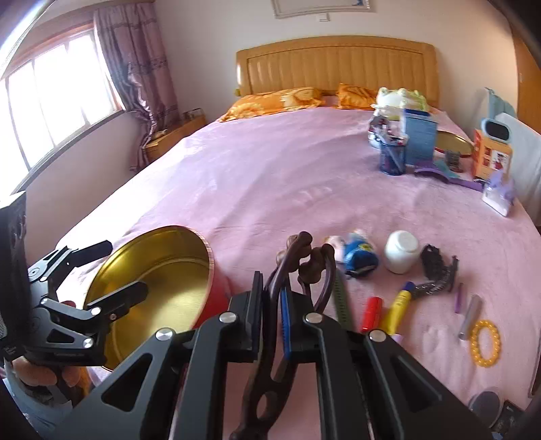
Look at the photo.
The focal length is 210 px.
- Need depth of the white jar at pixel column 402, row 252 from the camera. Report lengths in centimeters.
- 27.3 centimeters
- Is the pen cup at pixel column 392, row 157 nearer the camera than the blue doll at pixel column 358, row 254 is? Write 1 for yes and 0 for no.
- 0
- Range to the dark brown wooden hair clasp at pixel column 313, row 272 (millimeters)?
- 149 millimeters
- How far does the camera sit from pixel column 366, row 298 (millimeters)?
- 275 millimeters
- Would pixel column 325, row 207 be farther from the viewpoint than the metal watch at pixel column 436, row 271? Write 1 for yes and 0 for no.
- 1
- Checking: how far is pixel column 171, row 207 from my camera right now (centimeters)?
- 57.4 centimeters
